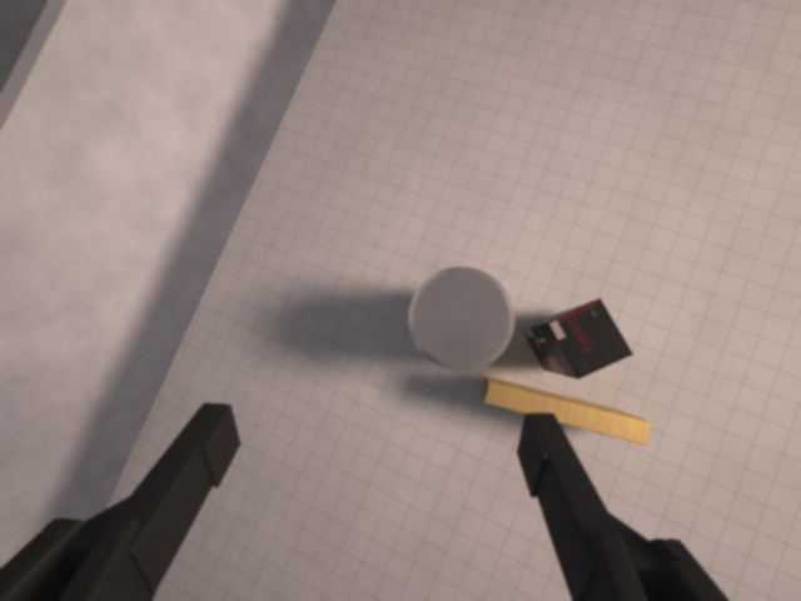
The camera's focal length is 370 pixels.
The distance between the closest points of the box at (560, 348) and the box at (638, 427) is 1.8 centimetres.
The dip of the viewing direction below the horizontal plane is 79°.
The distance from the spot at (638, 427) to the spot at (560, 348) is 9.5 centimetres.
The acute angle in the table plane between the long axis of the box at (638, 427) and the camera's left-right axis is 14°.
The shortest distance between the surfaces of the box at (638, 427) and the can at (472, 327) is 1.5 centimetres.
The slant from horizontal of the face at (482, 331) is 0°.
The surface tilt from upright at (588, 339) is 90°.
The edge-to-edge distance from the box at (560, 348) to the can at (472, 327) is 2.2 centimetres.
